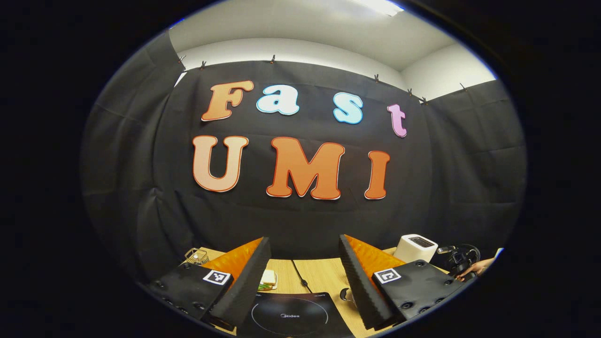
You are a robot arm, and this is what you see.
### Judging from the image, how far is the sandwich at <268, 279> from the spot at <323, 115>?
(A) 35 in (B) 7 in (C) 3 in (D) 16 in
A

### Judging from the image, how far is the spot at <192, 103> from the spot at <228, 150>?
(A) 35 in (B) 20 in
B

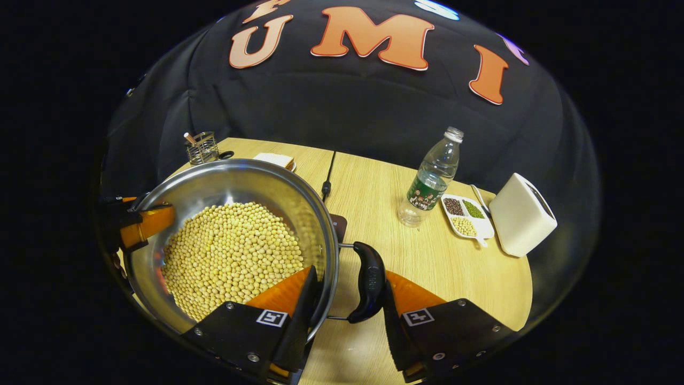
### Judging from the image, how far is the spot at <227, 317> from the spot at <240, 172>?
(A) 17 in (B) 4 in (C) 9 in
C

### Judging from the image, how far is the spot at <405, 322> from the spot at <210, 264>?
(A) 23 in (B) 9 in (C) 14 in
B

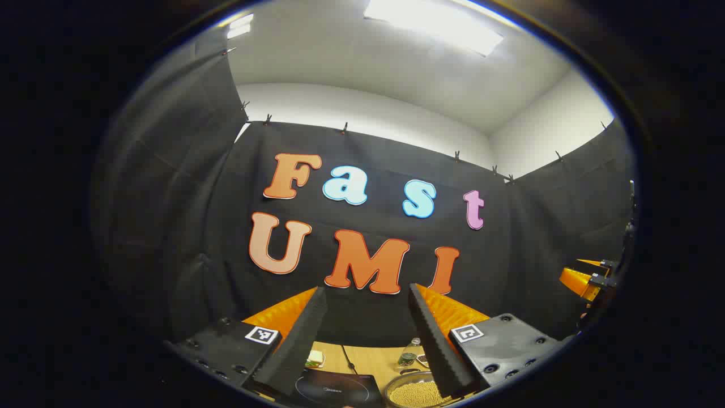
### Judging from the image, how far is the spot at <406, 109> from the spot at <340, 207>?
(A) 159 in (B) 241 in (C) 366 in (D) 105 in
D

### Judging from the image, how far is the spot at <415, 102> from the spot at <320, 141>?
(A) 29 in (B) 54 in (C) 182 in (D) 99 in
D

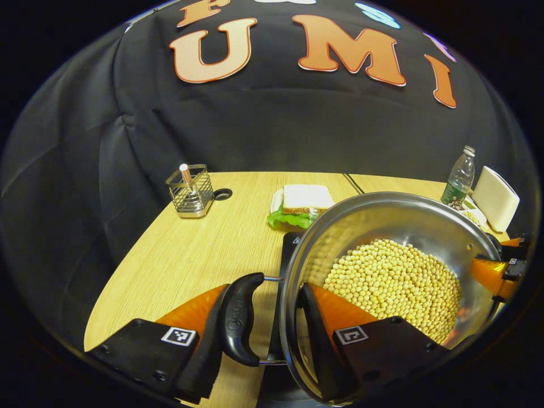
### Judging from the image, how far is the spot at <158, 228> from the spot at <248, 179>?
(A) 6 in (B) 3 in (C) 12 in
C

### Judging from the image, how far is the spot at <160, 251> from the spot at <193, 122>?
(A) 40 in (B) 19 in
B

